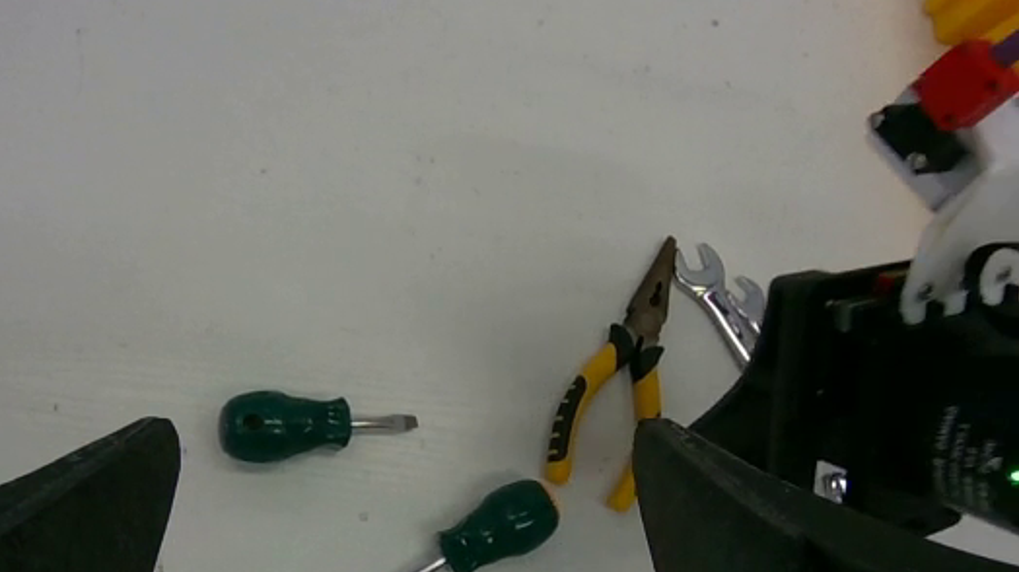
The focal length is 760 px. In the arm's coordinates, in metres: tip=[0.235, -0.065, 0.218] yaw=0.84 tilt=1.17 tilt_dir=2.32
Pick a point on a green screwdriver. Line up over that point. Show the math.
Green screwdriver: pixel (269, 427)
Spot straight below the gripper: (316, 514)
Offset right in the picture: about -0.024 m
Offset up in the picture: about 0.036 m
Picture right, in the arm's axes = (cos(yaw), sin(yaw)) = (cos(0.84), sin(0.84)) = (0.667, 0.745)
Picture up, in the arm's axes = (-sin(yaw), cos(yaw)) = (-0.745, 0.667)
Move = offset right * picture right + offset up * picture up = -0.024 * (0.667, 0.745) + 0.036 * (-0.745, 0.667) = (-0.043, 0.006) m
New position = tip + move = (0.235, -0.065) + (-0.043, 0.006) = (0.192, -0.059) m
Distance to move = sqrt((-0.043)^2 + 0.006^2) = 0.043 m
Lined up to begin with (within 0.02 m)? 0.043 >= 0.02, so no
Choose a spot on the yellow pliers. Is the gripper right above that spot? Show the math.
Yellow pliers: pixel (632, 345)
Spot straight below the gripper: (316, 514)
Offset right in the picture: about 0.168 m
Offset up in the picture: about 0.093 m
Picture right, in the arm's axes = (cos(yaw), sin(yaw)) = (cos(0.84), sin(0.84)) = (0.667, 0.745)
Picture up, in the arm's axes = (-sin(yaw), cos(yaw)) = (-0.745, 0.667)
Move = offset right * picture right + offset up * picture up = 0.168 * (0.667, 0.745) + 0.093 * (-0.745, 0.667) = (0.043, 0.187) m
New position = tip + move = (0.235, -0.065) + (0.043, 0.187) = (0.278, 0.122) m
Distance to move = sqrt(0.043^2 + 0.187^2) = 0.192 m
Lined up (within 0.02 m)? 0.192 >= 0.02, so no
